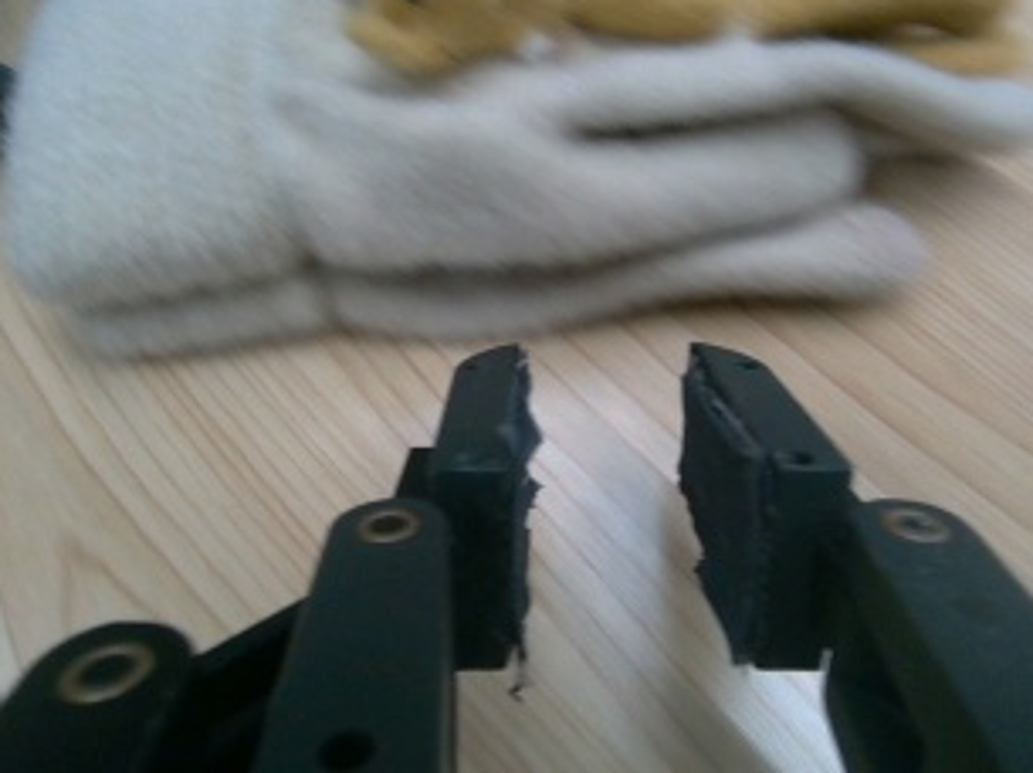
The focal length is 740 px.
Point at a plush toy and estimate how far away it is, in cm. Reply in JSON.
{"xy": [452, 11], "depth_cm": 11.7}
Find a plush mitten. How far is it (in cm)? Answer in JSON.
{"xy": [262, 191], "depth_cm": 12.5}
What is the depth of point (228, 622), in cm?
11.9
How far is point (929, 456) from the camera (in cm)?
12.4
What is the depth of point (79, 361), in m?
0.149
